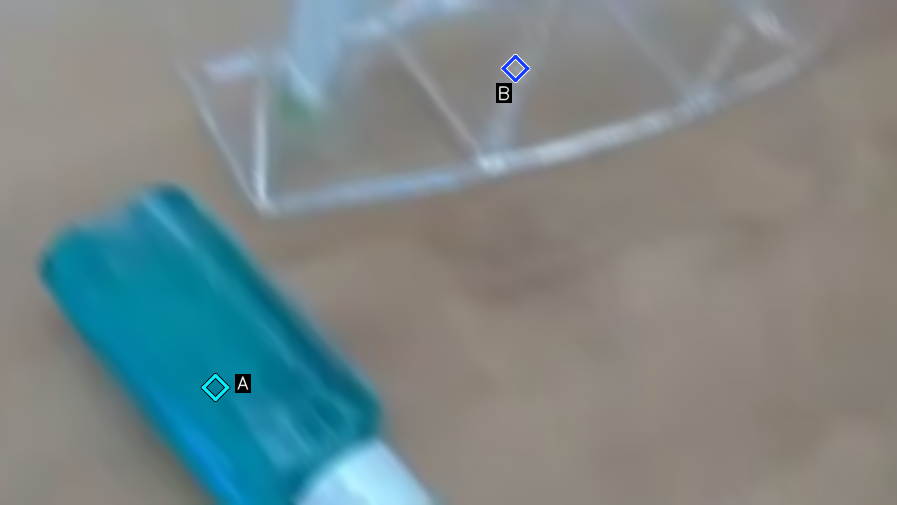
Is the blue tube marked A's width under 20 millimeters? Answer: no
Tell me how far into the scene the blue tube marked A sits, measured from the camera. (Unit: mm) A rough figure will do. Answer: Estimated at 162 millimeters.
